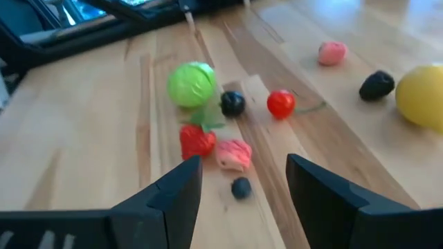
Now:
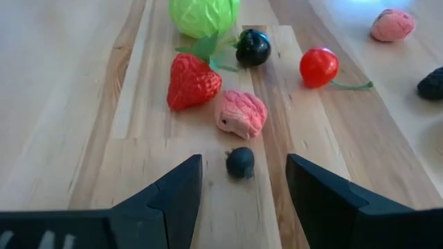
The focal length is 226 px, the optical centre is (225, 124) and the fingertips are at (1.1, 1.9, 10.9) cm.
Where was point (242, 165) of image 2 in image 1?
[242, 189]
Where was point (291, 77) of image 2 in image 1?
[265, 114]
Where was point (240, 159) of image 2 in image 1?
[240, 186]
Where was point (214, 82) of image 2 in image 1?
[210, 139]
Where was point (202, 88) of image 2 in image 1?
[203, 145]
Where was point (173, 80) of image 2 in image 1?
[183, 145]
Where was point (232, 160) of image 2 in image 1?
[235, 187]
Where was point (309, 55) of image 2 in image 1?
[272, 98]
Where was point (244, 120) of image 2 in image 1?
[235, 159]
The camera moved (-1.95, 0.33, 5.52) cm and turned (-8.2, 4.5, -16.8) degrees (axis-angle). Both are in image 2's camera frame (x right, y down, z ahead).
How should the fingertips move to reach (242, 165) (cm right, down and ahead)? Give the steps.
In image 1: (242, 189)
Lens distortion: small
Corrected for the turn = (242, 189) rotated by (8.2, -4.5, 16.8) degrees = (210, 155)
Parallax in x = 210 - 242 = -32 px
Pixels from centre = 210 - 225 = -15 px
Depth = (focal length * move right - pixels from centre * move ahead) / parallax = (226 * (-1.95) - (-15) * 5.52) / (-32) = (-440.7 - (-82.8)) / (-32) = -357.9 / (-32) = 11.2 cm
Right of the camera = (x - centre x) * depth / focal length = (242 - 225) * 11.2 / 226 = 0.8 cm
Down from the camera = (y - centre y) * depth / focal length = (165 - 124) * 11.2 / 226 = 2.0 cm
From the fingertips = (right, down, depth) - fingertips = (0.8, 2.0, 11.2) - (1.1, 1.9, 10.9) = (-0.3, 0.1, 0.3) cm
Would closing now pinch that exact spot? yes
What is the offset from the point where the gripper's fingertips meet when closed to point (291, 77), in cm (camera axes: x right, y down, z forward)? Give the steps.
In image 1: (265, 114)
Lens distortion: small
Corrected for the turn = (265, 114) rotated by (8.2, -4.5, 16.8) degrees = (253, 91)
Parallax in x = 253 - 291 = -38 px
Pixels from centre = 253 - 225 = 28 px
Depth = (focal length * move right - pixels from centre * move ahead) / parallax = (226 * (-1.95) - 28 * 5.52) / (-38) = (-440.7 - 154.56) / (-38) = -595.26 / (-38) = 15.7 cm
Right of the camera = (x - centre x) * depth / focal length = (291 - 225) * 15.7 / 226 = 4.6 cm
Down from the camera = (y - centre y) * depth / focal length = (77 - 124) * 15.7 / 226 = -3.3 cm
From the fingertips = (right, down, depth) - fingertips = (4.6, -3.3, 15.7) - (1.1, 1.9, 10.9) = (3.5, -5.2, 4.8) cm
Would closing now pinch that exact spot? no
